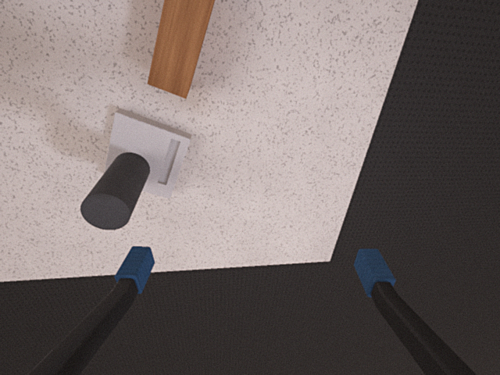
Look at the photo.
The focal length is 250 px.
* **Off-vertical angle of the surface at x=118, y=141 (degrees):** 90
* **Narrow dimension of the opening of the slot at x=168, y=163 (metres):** 0.008
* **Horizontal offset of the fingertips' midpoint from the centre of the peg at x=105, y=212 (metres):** 0.092
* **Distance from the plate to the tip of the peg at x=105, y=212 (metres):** 0.065
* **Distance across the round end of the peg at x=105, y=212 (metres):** 0.030
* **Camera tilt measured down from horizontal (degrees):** 57
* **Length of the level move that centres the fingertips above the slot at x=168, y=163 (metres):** 0.060
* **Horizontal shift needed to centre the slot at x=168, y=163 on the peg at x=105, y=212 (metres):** 0.032
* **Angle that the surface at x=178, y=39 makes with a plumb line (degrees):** 90
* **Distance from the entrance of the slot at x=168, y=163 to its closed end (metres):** 0.004
